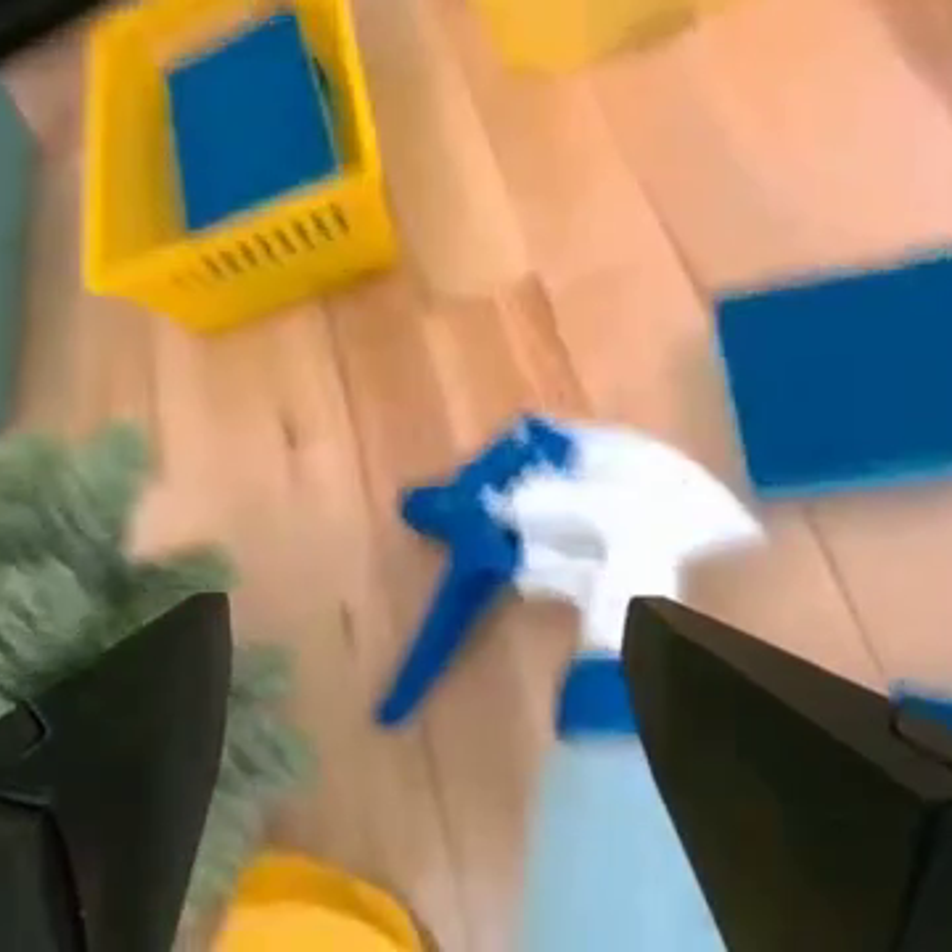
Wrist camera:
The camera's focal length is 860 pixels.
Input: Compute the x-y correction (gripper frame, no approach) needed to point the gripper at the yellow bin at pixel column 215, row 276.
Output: left: 6.4 cm, up: 2.0 cm
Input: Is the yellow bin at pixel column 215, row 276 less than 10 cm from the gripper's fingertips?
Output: no
